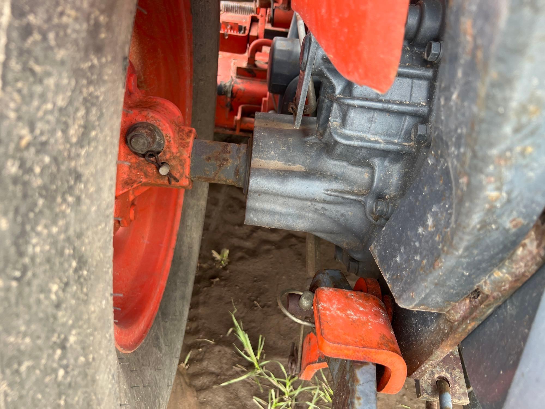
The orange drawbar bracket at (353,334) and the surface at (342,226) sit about 15.3 cm from each other.
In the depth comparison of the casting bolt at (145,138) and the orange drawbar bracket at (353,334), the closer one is the orange drawbar bracket.
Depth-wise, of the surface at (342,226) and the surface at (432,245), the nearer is the surface at (432,245).
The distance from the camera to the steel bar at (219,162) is 69.6 cm.
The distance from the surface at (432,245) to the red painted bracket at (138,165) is 36.6 cm.
